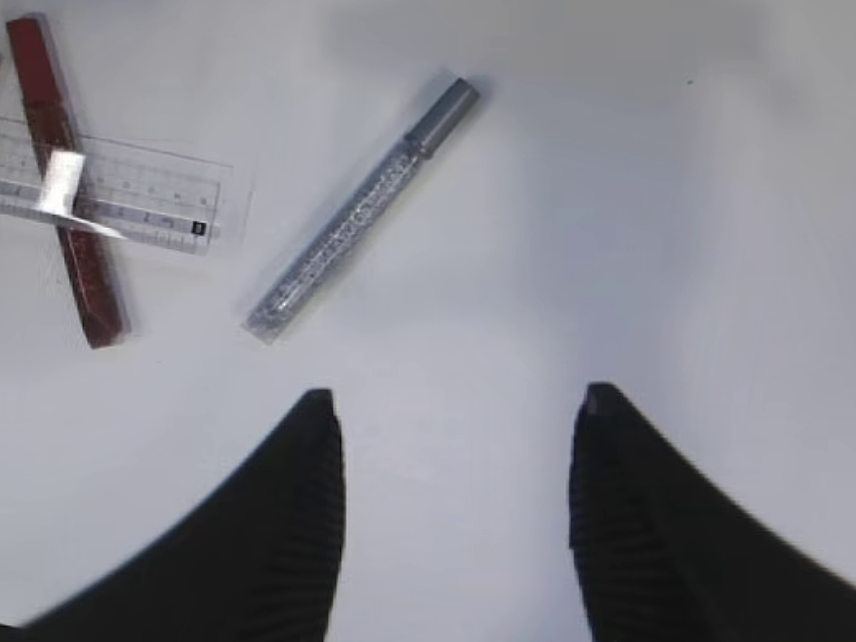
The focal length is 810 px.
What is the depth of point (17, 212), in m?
0.33
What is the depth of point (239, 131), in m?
0.32
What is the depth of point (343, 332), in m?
0.33
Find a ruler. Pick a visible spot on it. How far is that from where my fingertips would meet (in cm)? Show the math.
Where the fingertips would meet: at (455, 408), depth ≈ 12.1 cm
Ruler: at (152, 197), depth ≈ 32.4 cm
Forward = object depth − fingertip depth = 32.4 − 12.1 = 20.3 cm
Right of the fingertips ≈ -12.2 cm
Down from the fingertips ≈ -4.2 cm
Total distance = √(forward² + right² + down²) = √(20.3² + (-12.2)² + (-4.2)²) = 24.1 cm
